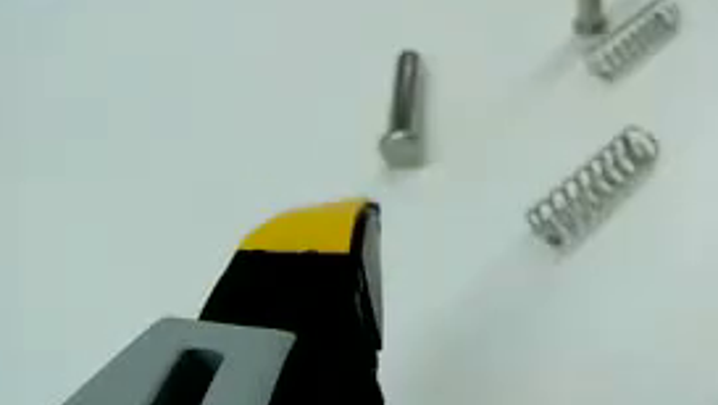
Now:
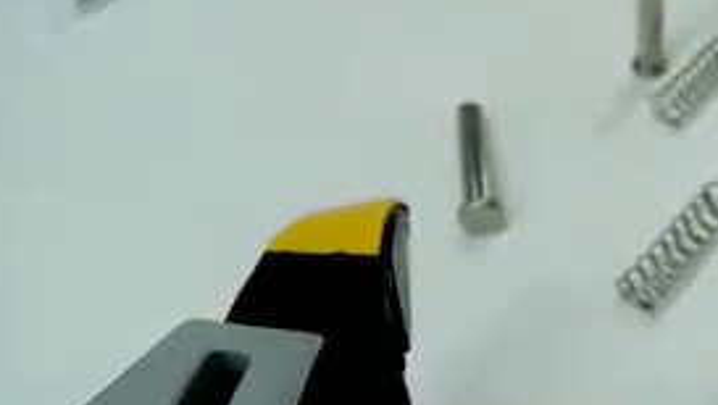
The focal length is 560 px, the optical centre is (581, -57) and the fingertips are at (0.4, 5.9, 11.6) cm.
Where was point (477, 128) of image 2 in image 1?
[413, 73]
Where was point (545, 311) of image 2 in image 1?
[462, 245]
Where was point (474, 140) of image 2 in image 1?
[409, 84]
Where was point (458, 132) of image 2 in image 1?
[395, 77]
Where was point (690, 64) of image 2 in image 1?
[627, 23]
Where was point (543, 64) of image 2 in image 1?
[487, 22]
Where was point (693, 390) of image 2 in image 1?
[618, 340]
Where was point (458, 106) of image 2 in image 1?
[399, 54]
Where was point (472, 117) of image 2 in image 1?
[409, 63]
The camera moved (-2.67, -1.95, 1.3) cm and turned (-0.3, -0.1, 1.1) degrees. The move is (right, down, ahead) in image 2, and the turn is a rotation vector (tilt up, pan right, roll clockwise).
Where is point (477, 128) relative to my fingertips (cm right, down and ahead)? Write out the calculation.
Same point in image 1: (413, 73)
Lens distortion: small
Without the rotation = (413, 73) rotated by (0.3, 0.1, -1.1) degrees = (417, 73)
Shift in x = 417 - 477 = -60 px
Pixels from centre = 417 - 581 = -164 px
Depth = (focal length · move right - pixels from centre · move ahead) / shift = (560 · (-2.67) - (-164) · 1.3) / (-60) = (-1495.2 - (-213.2)) / (-60) = -1282 / (-60) = 21.4 cm
Right of the camera ≈ -4.2 cm
Down from the camera ≈ 7.5 cm
Offset = (right, down, depth) - fingertips = (-4.2, 7.5, 21.4) - (0.4, 5.9, 11.6) = (-4.6, 1.6, 9.8) cm
Would the fingertips close on that exact spot? no
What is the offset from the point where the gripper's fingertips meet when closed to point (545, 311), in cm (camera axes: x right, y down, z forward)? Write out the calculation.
Same point in image 1: (462, 245)
Lens distortion: too large to triangulate
Depth ≈ 15.0 cm
Right of the camera ≈ -1.1 cm
Down from the camera ≈ 11.7 cm
Offset = (right, down, depth) - fingertips = (-1.1, 11.7, 15.0) - (0.4, 5.9, 11.6) = (-1.5, 5.8, 3.4) cm
Would the fingertips close on that exact spot? no
